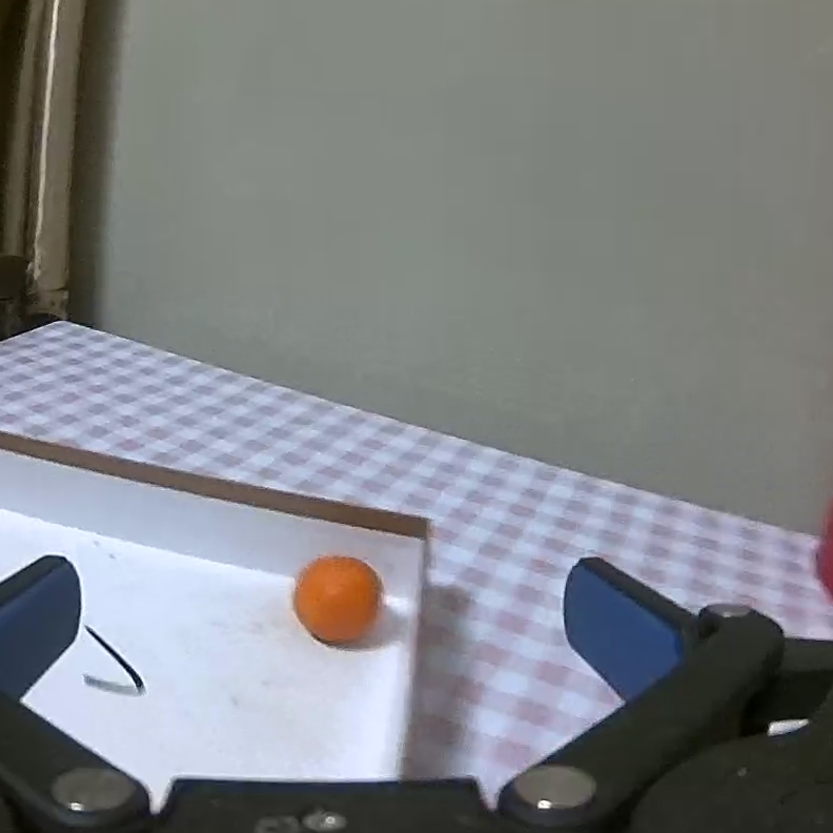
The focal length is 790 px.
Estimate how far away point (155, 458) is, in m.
0.489
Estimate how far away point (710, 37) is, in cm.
46.1
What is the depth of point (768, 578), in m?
0.406
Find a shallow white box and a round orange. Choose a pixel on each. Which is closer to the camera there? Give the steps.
Shallow white box: at (184, 560), depth ≈ 37.5 cm
Round orange: at (336, 593), depth ≈ 32.2 cm
Depths: 32.2 < 37.5
Closer to the camera: round orange
